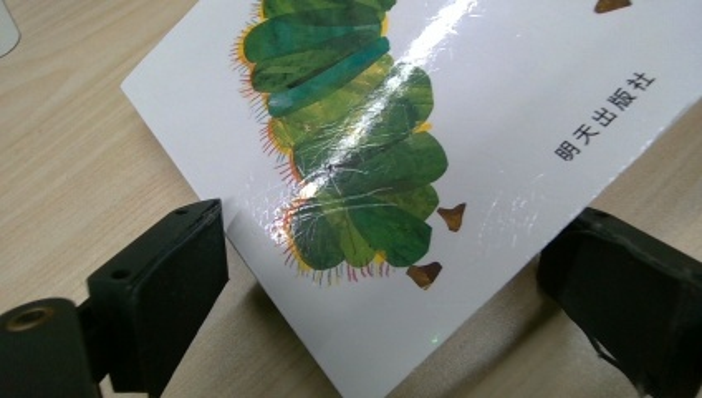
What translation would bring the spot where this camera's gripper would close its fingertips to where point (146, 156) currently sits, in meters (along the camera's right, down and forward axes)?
(-0.084, -0.022, 0.017)

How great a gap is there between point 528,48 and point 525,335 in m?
0.071

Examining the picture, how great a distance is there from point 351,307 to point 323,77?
2.40 inches

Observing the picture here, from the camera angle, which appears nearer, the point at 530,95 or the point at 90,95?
the point at 530,95

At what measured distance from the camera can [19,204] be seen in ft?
0.416

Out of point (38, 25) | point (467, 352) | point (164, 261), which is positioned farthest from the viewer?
point (38, 25)

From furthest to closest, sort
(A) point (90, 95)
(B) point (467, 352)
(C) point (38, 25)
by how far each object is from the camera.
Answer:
(C) point (38, 25)
(A) point (90, 95)
(B) point (467, 352)

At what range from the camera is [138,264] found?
0.200ft

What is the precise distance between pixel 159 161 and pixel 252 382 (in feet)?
0.268

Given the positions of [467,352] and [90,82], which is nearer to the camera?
[467,352]

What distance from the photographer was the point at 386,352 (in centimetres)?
7.5

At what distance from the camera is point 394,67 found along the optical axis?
9.3 cm

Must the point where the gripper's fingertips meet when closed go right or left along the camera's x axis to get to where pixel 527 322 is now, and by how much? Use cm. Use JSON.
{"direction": "right", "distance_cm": 3.6}

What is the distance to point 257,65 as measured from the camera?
10.6 cm

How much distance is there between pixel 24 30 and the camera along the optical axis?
16.6 cm

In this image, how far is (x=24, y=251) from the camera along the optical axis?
0.391 feet

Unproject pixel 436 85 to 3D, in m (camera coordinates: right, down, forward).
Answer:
(0.022, -0.028, 0.089)

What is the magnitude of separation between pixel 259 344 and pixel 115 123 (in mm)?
103

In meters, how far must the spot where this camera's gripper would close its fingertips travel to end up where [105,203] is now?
0.096

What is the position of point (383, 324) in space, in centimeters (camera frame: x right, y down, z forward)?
(0.7, 2.7, 7.7)

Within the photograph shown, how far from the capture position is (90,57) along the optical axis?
15.4cm

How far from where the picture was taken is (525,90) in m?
0.082

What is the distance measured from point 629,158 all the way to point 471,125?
0.032m

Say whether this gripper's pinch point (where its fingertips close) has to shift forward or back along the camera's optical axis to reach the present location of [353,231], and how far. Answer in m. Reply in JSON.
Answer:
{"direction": "back", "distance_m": 0.028}

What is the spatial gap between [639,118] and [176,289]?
9.8cm

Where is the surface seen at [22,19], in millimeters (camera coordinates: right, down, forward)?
(-155, -85, 170)

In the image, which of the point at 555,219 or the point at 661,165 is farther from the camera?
the point at 661,165
